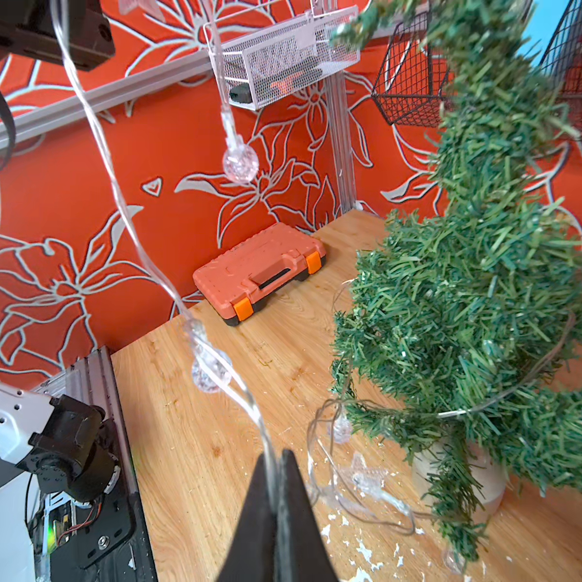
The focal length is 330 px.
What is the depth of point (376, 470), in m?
0.411
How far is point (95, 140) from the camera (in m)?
0.595
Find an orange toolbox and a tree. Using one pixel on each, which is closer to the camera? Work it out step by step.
Orange toolbox: pixel (282, 255), depth ~ 73.0 cm
Tree: pixel (479, 299), depth ~ 19.8 cm
Compare the depths: 19.8 < 73.0
Closer to the camera: tree
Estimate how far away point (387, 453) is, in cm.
42.2
